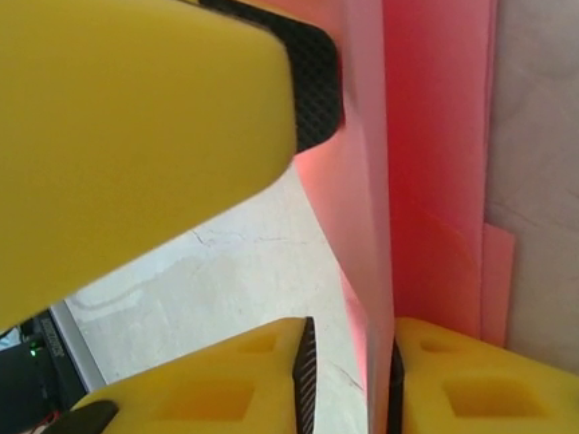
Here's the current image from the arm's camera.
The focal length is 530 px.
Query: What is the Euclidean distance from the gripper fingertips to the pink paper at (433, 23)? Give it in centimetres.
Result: approx. 6 centimetres
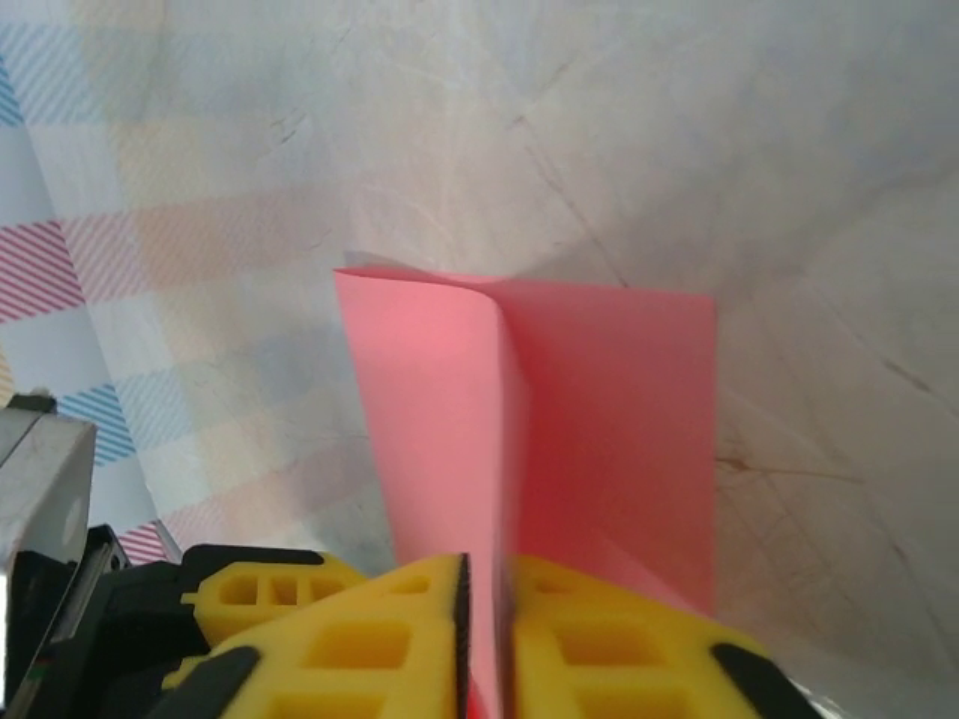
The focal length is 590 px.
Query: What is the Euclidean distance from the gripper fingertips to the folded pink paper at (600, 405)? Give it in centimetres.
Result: approx. 3 centimetres
